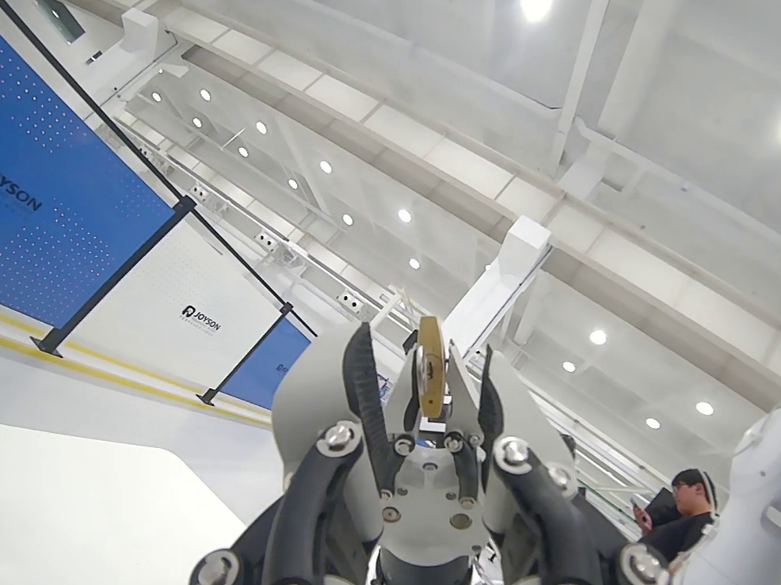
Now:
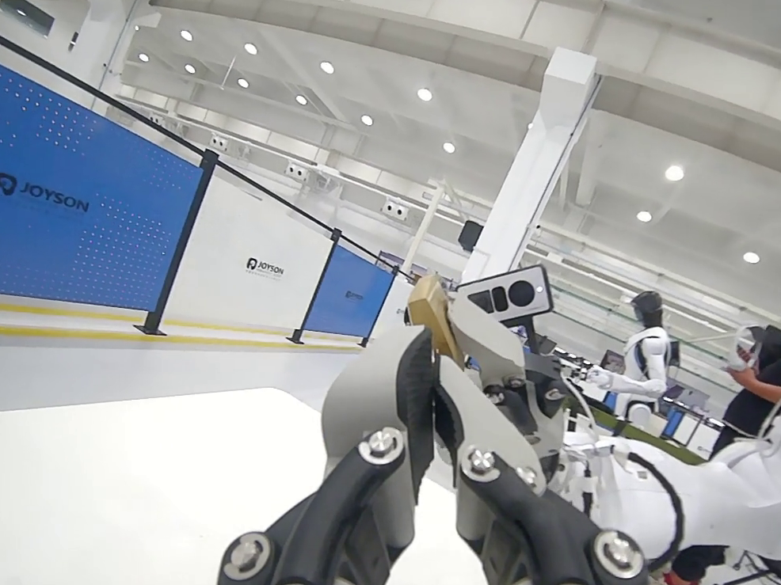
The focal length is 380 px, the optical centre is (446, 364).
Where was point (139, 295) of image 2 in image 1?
[51, 308]
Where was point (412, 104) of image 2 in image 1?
[391, 219]
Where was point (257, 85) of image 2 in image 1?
[256, 158]
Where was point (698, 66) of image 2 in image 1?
[628, 260]
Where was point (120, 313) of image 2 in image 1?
[21, 321]
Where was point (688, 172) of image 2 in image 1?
[609, 340]
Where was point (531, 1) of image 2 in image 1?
[509, 174]
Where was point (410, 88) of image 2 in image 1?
[394, 207]
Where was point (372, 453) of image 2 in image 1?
moved
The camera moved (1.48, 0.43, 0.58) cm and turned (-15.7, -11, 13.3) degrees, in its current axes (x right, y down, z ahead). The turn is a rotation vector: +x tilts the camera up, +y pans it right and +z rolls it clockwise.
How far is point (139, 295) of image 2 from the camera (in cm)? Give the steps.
In image 1: (51, 308)
Lens distortion: too large to triangulate
Depth ≈ 227.7 cm
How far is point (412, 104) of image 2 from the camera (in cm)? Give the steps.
In image 1: (391, 219)
Lens distortion: small
Corrected for the turn = (391, 219) rotated by (15.7, 11, -13.3) degrees = (412, 99)
Shift in y = 99 - 104 = -5 px, too small to triangulate
Depth ≈ 631.6 cm
